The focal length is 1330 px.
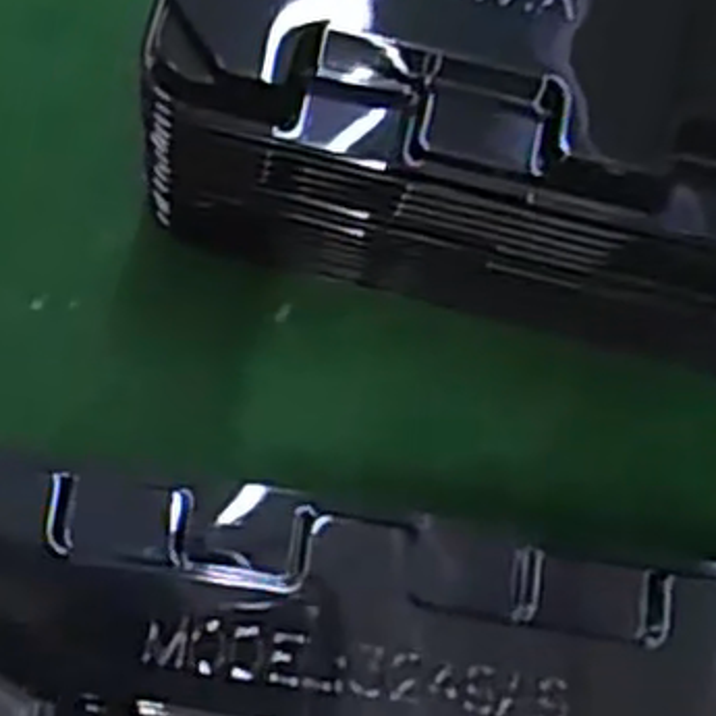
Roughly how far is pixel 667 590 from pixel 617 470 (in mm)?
37

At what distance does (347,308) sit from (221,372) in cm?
2.9

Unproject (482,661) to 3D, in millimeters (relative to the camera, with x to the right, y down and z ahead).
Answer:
(21, 51, 234)

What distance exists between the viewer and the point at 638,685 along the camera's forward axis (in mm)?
235

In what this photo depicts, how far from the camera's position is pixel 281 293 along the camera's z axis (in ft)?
0.90

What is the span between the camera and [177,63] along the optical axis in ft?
0.71

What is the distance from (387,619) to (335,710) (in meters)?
0.02

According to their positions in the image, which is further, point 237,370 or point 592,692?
point 237,370

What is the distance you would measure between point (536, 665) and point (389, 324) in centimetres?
7.4

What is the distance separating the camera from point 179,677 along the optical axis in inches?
8.89

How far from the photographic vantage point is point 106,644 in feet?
0.73

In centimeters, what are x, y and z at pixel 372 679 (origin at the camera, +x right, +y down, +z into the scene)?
(0.2, 5.4, 23.1)

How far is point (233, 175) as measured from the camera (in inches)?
9.59

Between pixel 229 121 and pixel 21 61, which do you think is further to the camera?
pixel 21 61

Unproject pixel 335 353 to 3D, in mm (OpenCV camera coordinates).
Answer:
(-5, -1, 271)

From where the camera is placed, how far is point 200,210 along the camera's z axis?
0.854 ft

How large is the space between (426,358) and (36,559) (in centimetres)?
9.0

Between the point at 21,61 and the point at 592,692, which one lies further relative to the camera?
the point at 21,61

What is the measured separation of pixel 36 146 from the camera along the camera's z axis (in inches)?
10.91

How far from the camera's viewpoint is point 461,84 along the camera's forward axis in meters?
0.22
